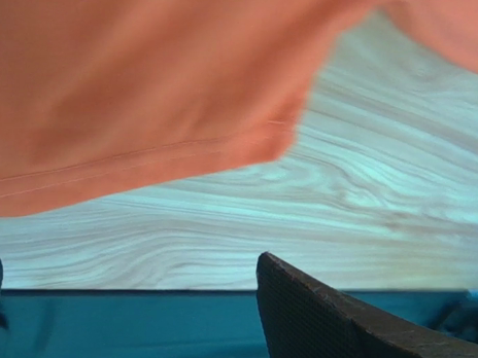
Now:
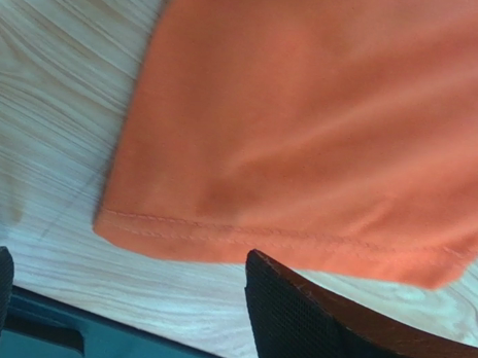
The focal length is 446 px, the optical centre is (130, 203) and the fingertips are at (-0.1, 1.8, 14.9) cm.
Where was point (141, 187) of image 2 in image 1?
out of view
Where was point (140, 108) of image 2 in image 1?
out of view
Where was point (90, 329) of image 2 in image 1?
[5, 304]
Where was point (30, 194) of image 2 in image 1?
out of view
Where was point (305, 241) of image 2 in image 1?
[147, 156]
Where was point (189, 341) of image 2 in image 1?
[103, 285]
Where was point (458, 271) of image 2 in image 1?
[290, 136]
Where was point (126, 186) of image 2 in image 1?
out of view
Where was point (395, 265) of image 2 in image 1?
[236, 151]
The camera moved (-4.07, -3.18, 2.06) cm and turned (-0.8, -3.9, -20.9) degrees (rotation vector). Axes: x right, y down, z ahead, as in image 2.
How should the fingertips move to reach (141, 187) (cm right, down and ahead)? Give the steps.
In image 1: out of view, so can't triangulate
Depth by eye ≈ 15.0 cm
Right of the camera = (x − centre x) × depth / focal length = (141 − 130) × 15.0 / 446 = 0.4 cm
Down from the camera = (y − centre y) × depth / focal length = (187 − 203) × 15.0 / 446 = -0.5 cm
Offset = (right, down, depth) − fingertips = (0.4, -0.5, 15.0) − (-0.1, 1.8, 14.9) = (0.5, -2.3, 0.1) cm
Would closing now pinch that exact spot? no
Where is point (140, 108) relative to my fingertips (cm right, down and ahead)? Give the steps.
In image 1: out of view, so can't triangulate
Depth by eye ≈ 13.2 cm
Right of the camera = (x − centre x) × depth / focal length = (140 − 130) × 13.2 / 446 = 0.3 cm
Down from the camera = (y − centre y) × depth / focal length = (108 − 203) × 13.2 / 446 = -2.8 cm
Offset = (right, down, depth) − fingertips = (0.3, -2.8, 13.2) − (-0.1, 1.8, 14.9) = (0.4, -4.6, -1.7) cm
Would closing now pinch that exact spot? no
